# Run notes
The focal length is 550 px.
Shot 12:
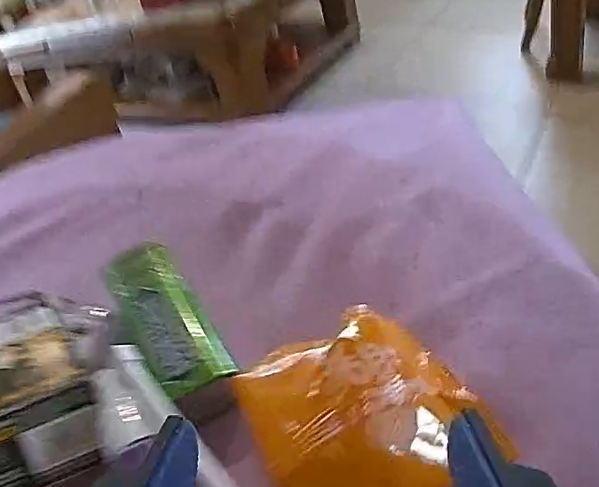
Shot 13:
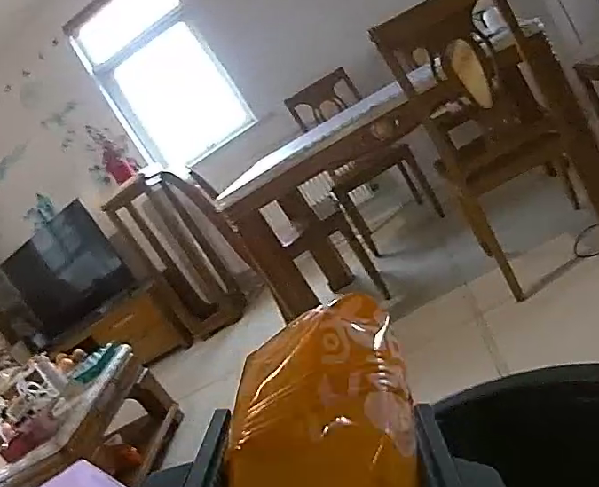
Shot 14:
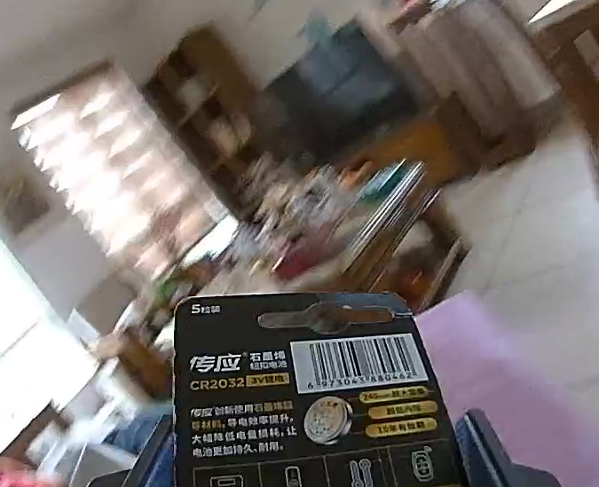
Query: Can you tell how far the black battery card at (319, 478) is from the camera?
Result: approx. 9.7 centimetres
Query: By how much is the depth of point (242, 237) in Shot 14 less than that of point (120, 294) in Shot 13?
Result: 64.6 centimetres
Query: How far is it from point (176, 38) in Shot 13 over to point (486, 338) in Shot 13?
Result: approx. 275.2 centimetres
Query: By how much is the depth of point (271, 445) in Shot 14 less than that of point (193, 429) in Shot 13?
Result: 214.6 centimetres
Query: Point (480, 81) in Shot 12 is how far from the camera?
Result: approx. 168.2 centimetres
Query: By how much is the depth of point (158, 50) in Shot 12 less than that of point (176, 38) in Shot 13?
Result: 171.2 centimetres
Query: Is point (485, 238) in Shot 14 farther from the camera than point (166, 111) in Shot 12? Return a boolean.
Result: true
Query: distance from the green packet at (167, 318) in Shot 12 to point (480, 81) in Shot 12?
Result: approx. 172.8 centimetres
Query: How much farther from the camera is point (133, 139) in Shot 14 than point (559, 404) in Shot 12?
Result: 414.3 centimetres
